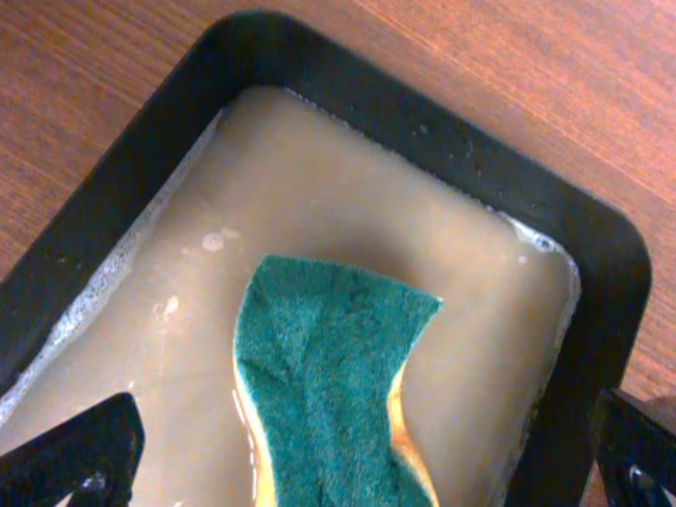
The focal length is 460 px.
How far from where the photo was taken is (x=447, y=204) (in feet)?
0.67

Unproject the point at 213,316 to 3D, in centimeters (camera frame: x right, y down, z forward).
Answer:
(-4.8, 2.4, 18.0)

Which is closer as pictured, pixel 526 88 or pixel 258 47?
pixel 258 47

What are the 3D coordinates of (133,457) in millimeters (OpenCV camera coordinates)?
(-41, 41, 95)

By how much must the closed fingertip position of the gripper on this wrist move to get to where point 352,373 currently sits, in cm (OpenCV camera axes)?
(-0.1, 0.6, 5.8)

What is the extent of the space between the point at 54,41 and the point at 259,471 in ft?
0.66

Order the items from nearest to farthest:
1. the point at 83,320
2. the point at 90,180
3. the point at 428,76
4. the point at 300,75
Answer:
the point at 90,180 < the point at 83,320 < the point at 300,75 < the point at 428,76

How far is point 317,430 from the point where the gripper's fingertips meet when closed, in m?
0.06

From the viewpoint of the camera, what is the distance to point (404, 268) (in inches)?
7.63

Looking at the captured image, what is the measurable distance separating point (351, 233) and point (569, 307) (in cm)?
10.2

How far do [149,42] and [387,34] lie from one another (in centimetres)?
11.3

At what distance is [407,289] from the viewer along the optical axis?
0.16 metres

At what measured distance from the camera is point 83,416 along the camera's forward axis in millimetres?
82

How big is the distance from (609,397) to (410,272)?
111 millimetres

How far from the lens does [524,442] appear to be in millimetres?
178

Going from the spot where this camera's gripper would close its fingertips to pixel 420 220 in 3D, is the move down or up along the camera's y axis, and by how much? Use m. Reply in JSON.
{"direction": "up", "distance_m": 0.049}

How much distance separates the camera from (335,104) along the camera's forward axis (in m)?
0.20

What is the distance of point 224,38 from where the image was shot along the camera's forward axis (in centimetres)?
17.5

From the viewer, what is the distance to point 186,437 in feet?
0.55

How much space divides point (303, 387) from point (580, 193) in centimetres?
12.6

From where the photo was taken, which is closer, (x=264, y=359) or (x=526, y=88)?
(x=264, y=359)

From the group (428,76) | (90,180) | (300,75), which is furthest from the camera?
(428,76)

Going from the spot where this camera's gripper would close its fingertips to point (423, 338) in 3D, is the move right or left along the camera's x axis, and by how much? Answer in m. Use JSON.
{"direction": "right", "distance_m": 0.030}

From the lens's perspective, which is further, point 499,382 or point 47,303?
point 499,382

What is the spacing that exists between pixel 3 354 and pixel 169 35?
0.15 meters

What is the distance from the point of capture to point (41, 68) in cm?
20.4

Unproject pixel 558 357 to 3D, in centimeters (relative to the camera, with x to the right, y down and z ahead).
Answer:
(9.5, 4.5, 18.9)
